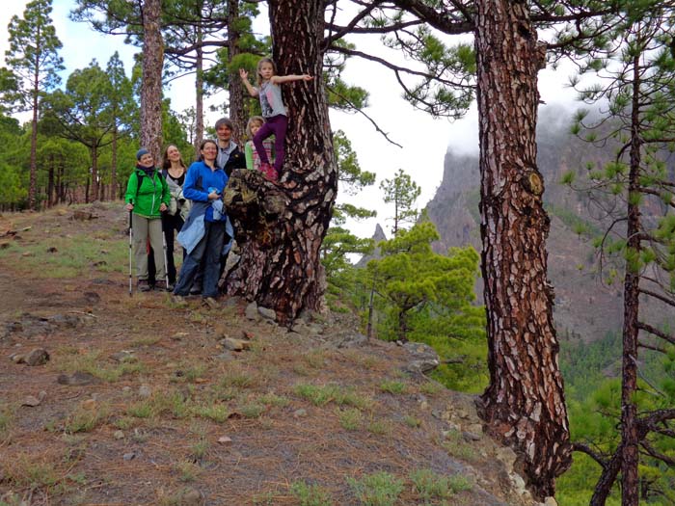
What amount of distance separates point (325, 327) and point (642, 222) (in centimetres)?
464

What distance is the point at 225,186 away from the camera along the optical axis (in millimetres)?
5641

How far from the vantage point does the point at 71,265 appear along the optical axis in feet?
27.1

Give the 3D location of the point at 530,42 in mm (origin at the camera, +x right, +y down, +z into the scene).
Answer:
(1710, -1859, 4164)

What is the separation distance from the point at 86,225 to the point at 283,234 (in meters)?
10.8

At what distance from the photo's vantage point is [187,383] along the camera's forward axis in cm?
356

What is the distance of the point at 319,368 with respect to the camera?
4289 millimetres

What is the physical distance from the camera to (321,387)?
370 centimetres

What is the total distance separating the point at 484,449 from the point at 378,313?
15.4 meters

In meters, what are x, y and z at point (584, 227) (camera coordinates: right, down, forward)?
(3.43, -0.35, 6.54)

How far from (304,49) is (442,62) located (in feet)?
7.50

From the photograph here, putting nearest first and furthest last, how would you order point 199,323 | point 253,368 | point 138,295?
point 253,368, point 199,323, point 138,295

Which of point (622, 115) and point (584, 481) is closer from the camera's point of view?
point (622, 115)

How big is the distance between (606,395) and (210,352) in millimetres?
5821

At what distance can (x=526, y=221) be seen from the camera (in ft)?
13.1

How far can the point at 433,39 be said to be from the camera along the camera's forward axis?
6.71m

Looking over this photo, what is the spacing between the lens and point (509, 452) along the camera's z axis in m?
3.69

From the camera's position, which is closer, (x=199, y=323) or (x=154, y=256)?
(x=199, y=323)

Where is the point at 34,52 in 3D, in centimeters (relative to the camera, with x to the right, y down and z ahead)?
(-1432, -947, 2223)

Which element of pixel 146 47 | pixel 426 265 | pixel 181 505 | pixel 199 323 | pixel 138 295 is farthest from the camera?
pixel 426 265

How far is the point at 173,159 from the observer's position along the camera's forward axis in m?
6.57

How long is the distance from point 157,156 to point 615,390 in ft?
34.6

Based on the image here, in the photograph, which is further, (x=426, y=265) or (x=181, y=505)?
(x=426, y=265)
